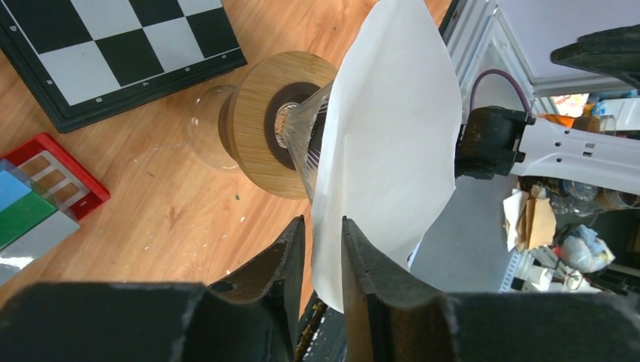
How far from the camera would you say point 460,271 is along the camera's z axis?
63.1 cm

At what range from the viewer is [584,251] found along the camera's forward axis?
831mm

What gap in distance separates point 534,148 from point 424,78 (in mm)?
313

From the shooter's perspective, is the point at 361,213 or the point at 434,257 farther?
the point at 434,257

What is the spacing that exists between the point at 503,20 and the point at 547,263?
621 mm

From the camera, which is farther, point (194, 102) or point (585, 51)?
point (194, 102)

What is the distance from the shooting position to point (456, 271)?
2.038 ft

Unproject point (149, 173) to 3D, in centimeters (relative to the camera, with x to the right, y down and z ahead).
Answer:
(-16.4, -1.0, 30.1)

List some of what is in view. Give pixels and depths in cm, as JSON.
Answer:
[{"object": "coffee filter", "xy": [385, 128], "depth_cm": 14.1}, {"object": "block tray", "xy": [81, 185], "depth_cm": 26.0}, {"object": "dripper", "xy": [253, 113], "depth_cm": 20.1}]

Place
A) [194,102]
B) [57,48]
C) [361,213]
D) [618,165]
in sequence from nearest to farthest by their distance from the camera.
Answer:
[361,213]
[57,48]
[194,102]
[618,165]

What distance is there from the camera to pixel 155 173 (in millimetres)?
304

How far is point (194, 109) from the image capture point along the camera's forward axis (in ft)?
1.04

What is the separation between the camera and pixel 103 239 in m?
0.29

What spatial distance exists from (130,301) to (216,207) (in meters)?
0.32

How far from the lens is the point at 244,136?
0.20 metres

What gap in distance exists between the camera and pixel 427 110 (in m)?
0.14

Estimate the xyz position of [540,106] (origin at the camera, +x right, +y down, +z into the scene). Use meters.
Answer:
(0.496, -0.180, 0.749)

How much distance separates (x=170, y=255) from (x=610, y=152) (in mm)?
474
